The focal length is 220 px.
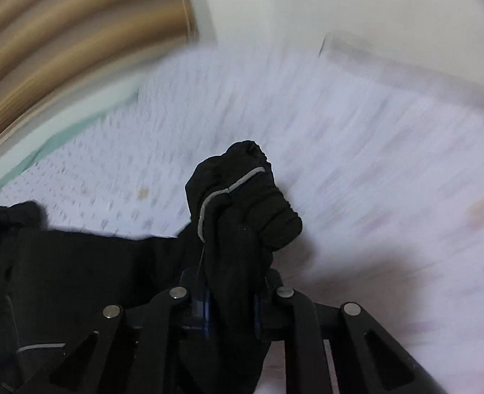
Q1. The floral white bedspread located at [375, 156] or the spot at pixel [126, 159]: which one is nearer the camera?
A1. The floral white bedspread located at [375, 156].

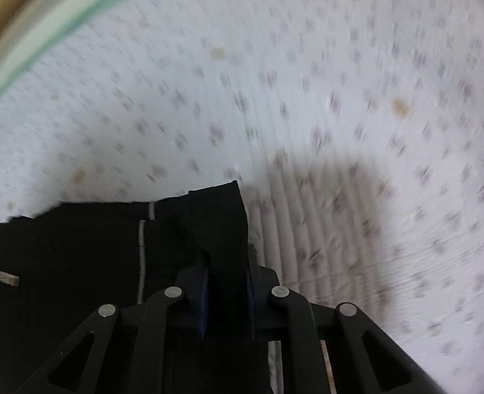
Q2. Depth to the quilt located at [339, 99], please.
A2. 150mm.

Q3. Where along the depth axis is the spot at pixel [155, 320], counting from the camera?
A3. 61mm.

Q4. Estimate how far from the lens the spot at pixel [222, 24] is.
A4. 205mm.

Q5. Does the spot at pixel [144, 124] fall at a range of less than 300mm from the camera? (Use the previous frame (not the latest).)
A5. No.

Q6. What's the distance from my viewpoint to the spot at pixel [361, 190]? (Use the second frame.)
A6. 132mm.

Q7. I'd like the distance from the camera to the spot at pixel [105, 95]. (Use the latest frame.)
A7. 213mm.

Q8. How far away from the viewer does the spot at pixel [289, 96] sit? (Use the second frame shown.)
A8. 158mm.

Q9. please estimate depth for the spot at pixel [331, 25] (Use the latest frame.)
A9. 173mm.

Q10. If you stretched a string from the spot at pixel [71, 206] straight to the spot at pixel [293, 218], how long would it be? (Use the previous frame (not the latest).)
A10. 494mm.

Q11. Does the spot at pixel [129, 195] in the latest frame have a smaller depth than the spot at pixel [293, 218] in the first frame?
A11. No.

